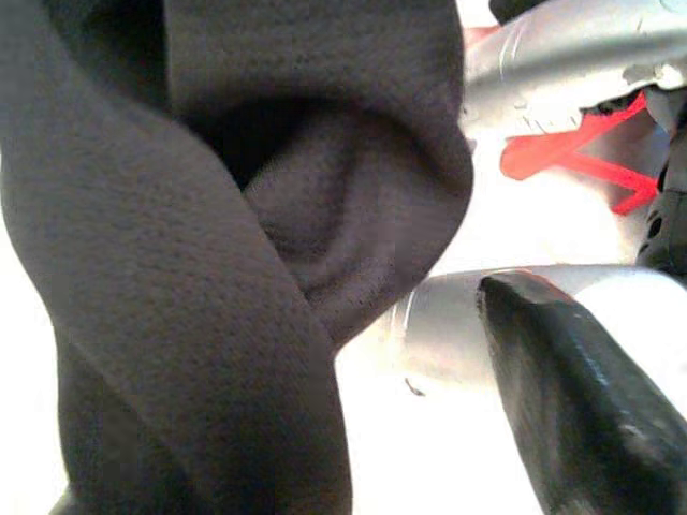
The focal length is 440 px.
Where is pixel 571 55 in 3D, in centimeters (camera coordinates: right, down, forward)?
(17.1, -15.5, 32.8)

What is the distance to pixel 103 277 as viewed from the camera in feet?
0.198

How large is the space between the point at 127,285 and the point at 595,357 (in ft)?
0.219

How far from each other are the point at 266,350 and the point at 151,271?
0.77 inches

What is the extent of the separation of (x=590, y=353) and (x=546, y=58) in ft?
1.167

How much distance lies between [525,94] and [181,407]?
399 mm

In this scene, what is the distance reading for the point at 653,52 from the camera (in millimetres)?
283

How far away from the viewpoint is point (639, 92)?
33.1cm

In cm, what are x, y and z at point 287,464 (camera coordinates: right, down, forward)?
(-1.0, 3.3, 6.9)

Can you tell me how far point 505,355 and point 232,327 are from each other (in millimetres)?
51

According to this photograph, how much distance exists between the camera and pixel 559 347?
0.212 feet

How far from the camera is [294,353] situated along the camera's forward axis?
6.6cm

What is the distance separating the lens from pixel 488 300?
0.088m

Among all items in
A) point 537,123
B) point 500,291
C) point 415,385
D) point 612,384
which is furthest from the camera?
point 537,123

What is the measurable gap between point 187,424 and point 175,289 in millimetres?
20

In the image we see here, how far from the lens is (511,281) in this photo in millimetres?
84

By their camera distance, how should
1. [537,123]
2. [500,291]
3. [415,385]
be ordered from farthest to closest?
[537,123] → [415,385] → [500,291]

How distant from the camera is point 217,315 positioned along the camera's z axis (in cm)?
6.2

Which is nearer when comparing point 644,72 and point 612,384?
point 612,384

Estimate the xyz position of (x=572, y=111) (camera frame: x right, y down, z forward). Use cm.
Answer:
(19.4, -12.7, 37.1)

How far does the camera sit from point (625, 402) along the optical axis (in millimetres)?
57
